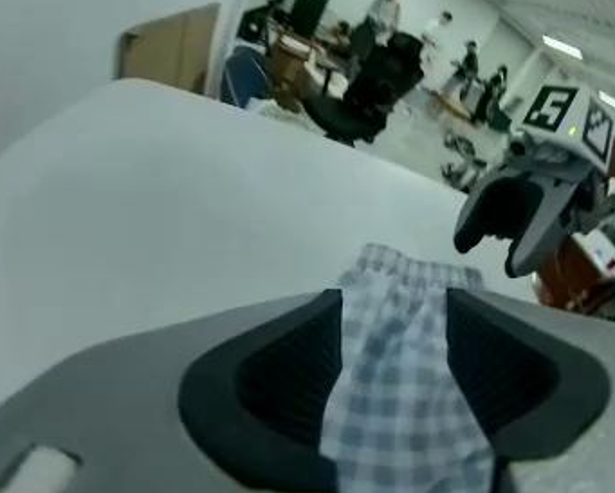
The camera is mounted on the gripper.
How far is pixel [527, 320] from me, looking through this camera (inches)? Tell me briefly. 2.8 in.
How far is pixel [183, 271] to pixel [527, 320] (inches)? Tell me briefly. The distance is about 8.3 in.
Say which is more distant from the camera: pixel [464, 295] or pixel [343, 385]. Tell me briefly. It's pixel [343, 385].
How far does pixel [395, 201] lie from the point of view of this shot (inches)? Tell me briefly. It's 12.8 in away.
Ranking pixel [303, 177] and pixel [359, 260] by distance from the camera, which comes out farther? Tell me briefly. That's pixel [303, 177].
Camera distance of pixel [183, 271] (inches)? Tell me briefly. Depth: 8.3 in.
